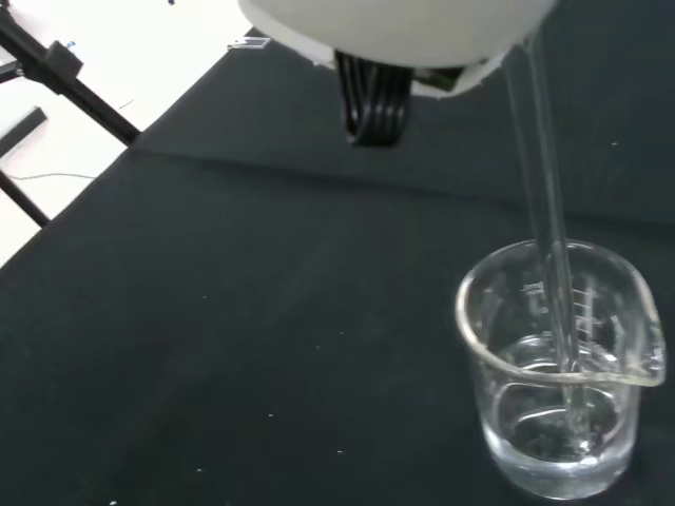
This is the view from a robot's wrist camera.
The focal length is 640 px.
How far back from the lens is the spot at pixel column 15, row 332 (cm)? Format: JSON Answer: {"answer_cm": 44.7}
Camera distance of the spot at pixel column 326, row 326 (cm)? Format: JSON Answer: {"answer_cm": 38.6}
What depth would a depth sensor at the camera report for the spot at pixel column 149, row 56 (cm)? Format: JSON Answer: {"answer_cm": 251.2}
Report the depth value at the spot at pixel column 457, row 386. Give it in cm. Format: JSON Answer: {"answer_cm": 33.7}
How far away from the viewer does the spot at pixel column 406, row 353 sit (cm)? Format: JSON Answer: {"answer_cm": 35.9}
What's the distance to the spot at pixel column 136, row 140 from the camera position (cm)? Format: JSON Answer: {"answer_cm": 58.9}
